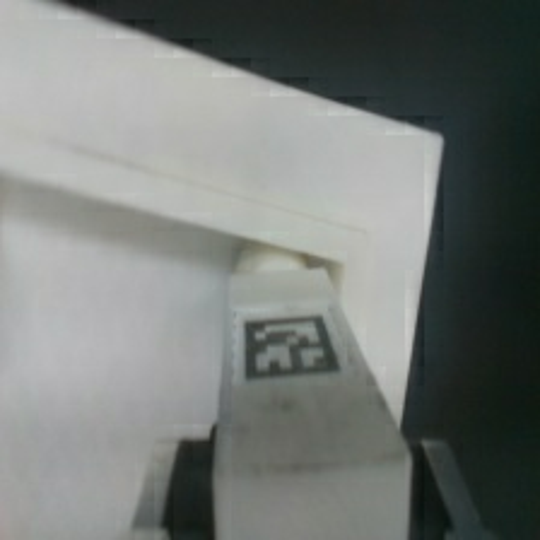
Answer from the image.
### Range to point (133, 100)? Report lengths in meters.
0.109 m

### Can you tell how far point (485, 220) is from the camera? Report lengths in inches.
6.1 in

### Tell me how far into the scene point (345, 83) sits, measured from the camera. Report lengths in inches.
5.5 in

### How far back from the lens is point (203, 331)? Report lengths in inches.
5.9 in

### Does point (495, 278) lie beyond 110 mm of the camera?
yes

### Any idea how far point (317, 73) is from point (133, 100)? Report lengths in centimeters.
6.5 cm

